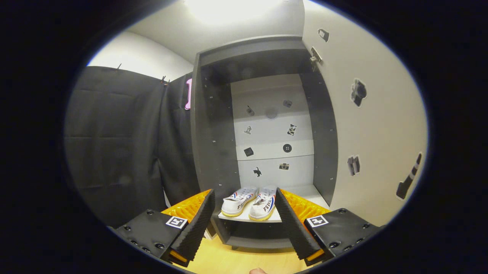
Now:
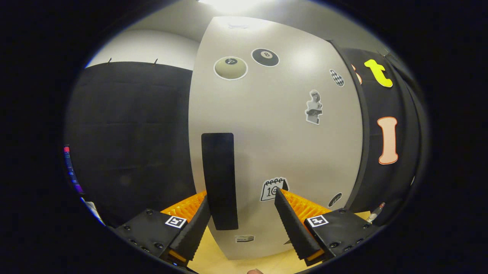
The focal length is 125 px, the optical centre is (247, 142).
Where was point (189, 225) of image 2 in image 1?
on the gripper
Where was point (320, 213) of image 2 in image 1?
on the gripper
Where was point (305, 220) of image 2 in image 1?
on the gripper
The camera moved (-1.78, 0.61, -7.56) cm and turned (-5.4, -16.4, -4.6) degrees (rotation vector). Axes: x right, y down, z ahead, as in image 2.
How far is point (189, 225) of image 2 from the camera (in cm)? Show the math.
Same point in image 1: it moves with the camera, so can't triangulate
Depth by eye ~ 6.4 cm
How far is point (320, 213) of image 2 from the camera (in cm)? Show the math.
Same point in image 1: it moves with the camera, so can't triangulate
Depth by eye ~ 7.9 cm
